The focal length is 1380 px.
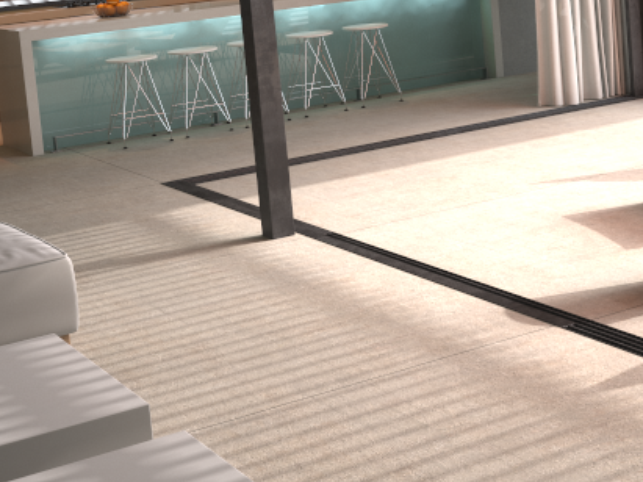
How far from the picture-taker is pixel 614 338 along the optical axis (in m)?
4.93

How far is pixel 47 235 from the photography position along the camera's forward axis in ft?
24.6

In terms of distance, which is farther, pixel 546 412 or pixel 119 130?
pixel 119 130

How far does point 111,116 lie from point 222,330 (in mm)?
5276

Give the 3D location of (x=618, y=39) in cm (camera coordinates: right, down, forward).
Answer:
(223, -149, 1016)

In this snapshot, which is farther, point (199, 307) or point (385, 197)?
point (385, 197)

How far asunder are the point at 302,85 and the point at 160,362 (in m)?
5.73

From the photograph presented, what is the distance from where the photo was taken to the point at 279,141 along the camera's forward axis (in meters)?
6.82

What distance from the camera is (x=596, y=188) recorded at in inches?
289

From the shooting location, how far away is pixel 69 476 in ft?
11.9

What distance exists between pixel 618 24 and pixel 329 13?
2.42 metres

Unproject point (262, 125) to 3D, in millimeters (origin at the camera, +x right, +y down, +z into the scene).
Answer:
(-289, -559, 6760)

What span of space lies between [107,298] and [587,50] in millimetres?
5116

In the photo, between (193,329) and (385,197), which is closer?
(193,329)

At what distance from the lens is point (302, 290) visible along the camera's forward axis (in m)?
5.96

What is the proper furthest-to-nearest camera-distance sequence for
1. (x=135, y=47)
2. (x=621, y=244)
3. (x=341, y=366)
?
1. (x=135, y=47)
2. (x=621, y=244)
3. (x=341, y=366)

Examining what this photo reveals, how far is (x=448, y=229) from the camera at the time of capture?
6815 millimetres

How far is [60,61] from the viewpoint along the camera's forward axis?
10241 millimetres

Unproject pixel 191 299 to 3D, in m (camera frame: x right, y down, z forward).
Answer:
(-0.54, 0.24, 6.00)

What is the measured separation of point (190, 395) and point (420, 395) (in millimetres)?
801

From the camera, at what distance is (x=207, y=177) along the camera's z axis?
28.4ft

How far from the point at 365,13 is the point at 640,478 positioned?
7954mm

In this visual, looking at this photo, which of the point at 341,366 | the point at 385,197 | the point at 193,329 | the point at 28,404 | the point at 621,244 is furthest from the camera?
the point at 385,197
